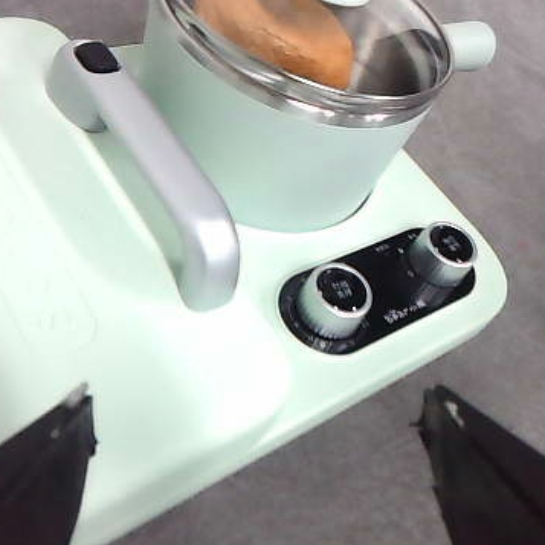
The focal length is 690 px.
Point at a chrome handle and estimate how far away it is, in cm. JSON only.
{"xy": [90, 87], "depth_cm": 30.3}
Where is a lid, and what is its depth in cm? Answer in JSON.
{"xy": [270, 0], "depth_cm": 35.7}
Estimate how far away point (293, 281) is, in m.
0.35
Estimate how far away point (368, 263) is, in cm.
37.1
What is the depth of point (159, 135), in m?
0.29
